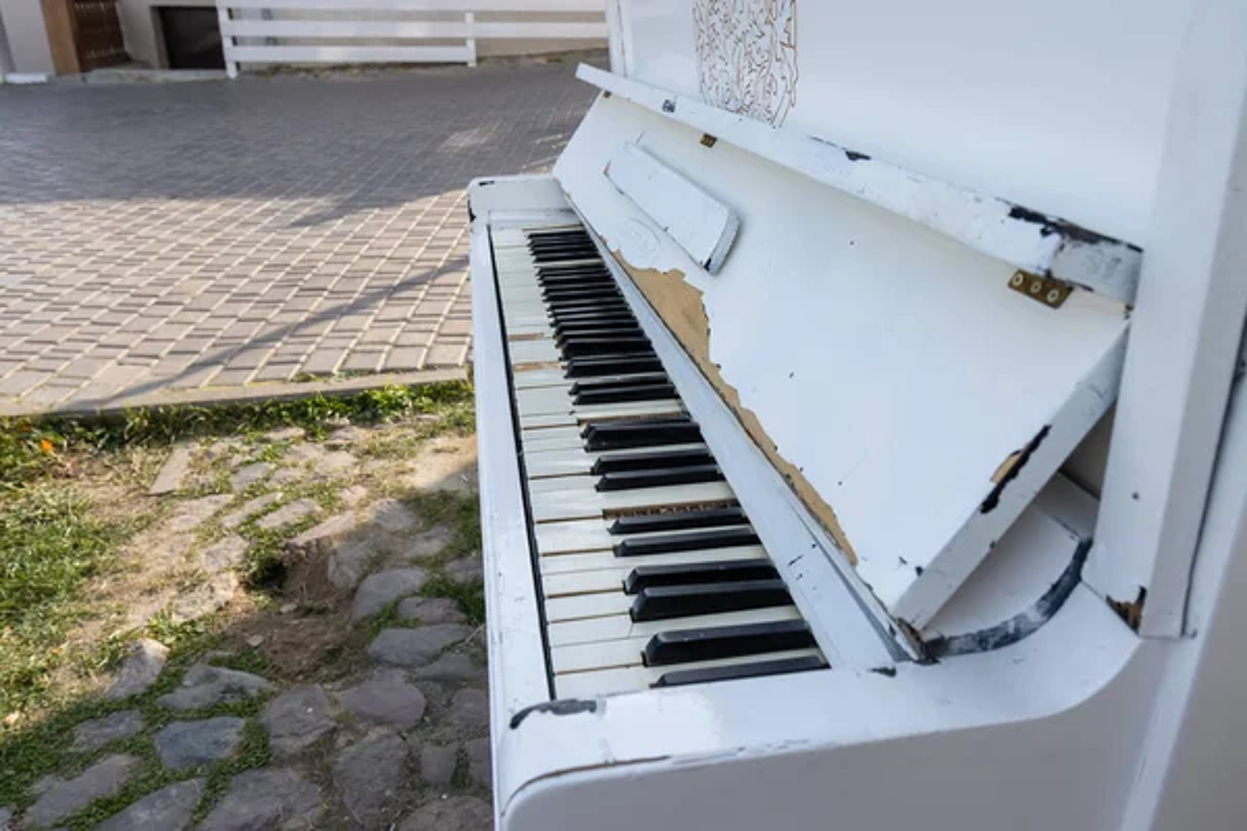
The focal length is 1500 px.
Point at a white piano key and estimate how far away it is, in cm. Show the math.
Position in the image: (649, 674)
Opposite edges: (555, 688), (817, 651)
Apparent size = sqrt((817 - 555)^2 + (688 - 651)^2) = 265 px
Actual size ≈ 15.9 cm
Depth = focal length * actual size / apparent size = 1500 * 15.9 / 265 = 90.0 cm
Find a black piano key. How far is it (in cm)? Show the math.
Position in the image: (726, 642)
Opposite edges: (643, 653), (813, 634)
Apparent size = sqrt((813 - 643)^2 + (653 - 634)^2) = 171 px
Actual size ≈ 10.5 cm
Depth = focal length * actual size / apparent size = 1500 * 10.5 / 171 = 92.1 cm
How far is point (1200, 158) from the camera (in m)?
0.728
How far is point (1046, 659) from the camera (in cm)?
79.0
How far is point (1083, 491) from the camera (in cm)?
81.7
